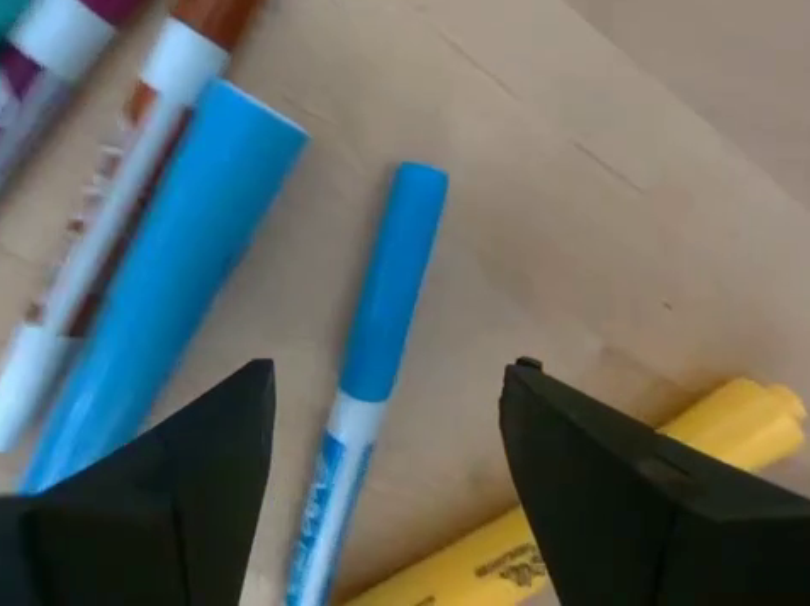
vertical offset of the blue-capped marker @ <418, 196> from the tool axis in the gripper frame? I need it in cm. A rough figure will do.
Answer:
You'd move 4cm up.
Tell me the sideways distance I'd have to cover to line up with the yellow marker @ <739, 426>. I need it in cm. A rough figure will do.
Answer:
I'd say 8cm right.
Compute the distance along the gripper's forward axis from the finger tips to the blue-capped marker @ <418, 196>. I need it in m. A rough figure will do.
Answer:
Approximately 0.01m.
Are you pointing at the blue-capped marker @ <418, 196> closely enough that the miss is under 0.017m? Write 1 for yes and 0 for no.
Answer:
0
